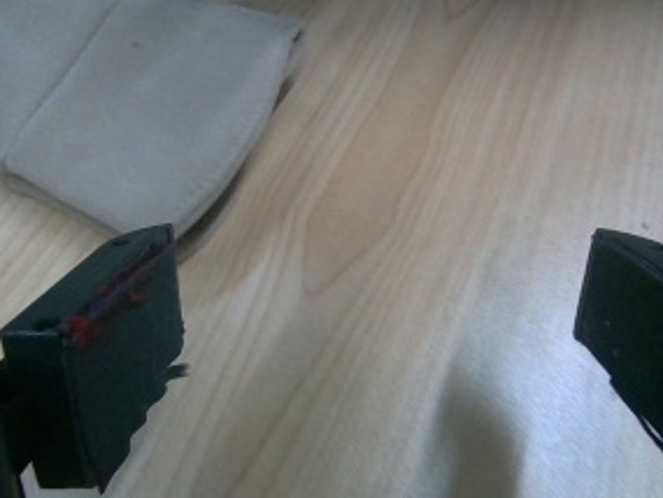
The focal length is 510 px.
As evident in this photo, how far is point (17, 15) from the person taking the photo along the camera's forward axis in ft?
0.471

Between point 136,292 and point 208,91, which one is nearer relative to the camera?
point 136,292

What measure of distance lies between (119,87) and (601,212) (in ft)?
0.472

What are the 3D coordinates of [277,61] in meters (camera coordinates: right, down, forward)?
(-0.016, -0.055, 0.146)

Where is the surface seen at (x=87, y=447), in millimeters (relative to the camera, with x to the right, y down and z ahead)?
(-33, 27, 67)

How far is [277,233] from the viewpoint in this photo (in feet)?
0.472

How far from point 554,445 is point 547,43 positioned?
0.476ft

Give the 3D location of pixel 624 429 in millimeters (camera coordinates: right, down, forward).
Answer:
(69, 42, 118)

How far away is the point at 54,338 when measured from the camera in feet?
0.205

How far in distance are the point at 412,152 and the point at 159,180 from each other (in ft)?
0.254

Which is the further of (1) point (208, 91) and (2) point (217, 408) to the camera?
(1) point (208, 91)

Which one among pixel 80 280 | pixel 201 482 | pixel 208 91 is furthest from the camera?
pixel 208 91

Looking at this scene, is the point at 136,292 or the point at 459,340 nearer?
the point at 136,292

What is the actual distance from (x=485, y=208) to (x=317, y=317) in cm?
6.0

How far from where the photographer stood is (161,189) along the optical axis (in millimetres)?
134

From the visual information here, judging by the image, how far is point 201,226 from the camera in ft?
0.475

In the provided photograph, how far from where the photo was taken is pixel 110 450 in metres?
0.072

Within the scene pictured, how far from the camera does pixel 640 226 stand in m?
0.147

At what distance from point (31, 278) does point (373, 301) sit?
0.093 m

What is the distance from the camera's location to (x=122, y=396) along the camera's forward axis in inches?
2.96

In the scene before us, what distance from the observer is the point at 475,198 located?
0.151 m

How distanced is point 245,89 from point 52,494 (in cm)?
10.6

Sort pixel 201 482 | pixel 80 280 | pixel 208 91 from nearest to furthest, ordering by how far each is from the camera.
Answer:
pixel 80 280 < pixel 201 482 < pixel 208 91
